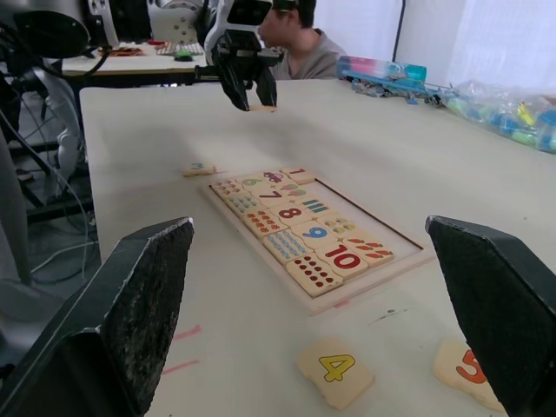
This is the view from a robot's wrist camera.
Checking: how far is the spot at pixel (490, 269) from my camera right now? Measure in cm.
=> 7.2 centimeters
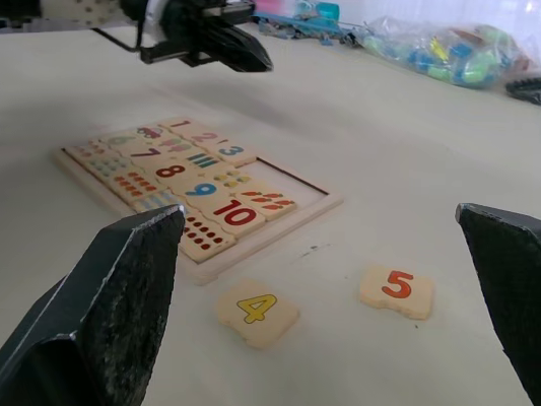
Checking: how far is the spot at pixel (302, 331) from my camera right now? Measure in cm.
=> 19.1 centimeters
